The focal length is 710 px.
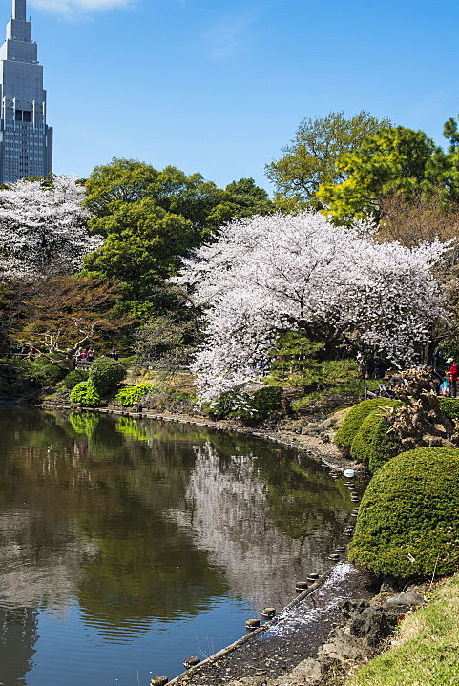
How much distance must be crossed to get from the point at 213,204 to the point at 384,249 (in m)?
19.1

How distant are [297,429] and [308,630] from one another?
1410cm

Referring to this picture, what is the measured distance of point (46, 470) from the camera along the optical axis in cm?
1635

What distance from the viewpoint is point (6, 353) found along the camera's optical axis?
3406 centimetres

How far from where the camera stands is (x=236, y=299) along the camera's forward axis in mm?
22946

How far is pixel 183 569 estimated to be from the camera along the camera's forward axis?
965 centimetres

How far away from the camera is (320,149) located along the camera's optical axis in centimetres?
4240

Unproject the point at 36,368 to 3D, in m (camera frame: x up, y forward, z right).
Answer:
(-1.17, 32.12, -8.80)

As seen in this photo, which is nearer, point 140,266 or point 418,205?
point 418,205

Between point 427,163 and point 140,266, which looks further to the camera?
point 140,266

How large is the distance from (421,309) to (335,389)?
3820 mm

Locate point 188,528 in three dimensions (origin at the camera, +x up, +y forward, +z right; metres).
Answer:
(-3.04, 11.72, -0.68)

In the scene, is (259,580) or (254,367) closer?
(259,580)

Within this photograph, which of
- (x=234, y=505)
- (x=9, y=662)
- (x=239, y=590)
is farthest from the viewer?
(x=234, y=505)

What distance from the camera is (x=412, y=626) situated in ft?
21.4

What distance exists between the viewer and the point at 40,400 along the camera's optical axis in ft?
102

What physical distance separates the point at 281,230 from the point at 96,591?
1666 cm

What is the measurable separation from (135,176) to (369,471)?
27.3 meters

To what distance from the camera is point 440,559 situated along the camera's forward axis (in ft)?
25.4

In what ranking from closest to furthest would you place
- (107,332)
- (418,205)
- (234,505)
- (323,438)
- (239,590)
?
(239,590), (234,505), (323,438), (418,205), (107,332)

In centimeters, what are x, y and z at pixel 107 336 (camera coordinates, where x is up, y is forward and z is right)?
(34, 3524, -611)

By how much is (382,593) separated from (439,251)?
54.1 feet

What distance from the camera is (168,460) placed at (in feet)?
58.9
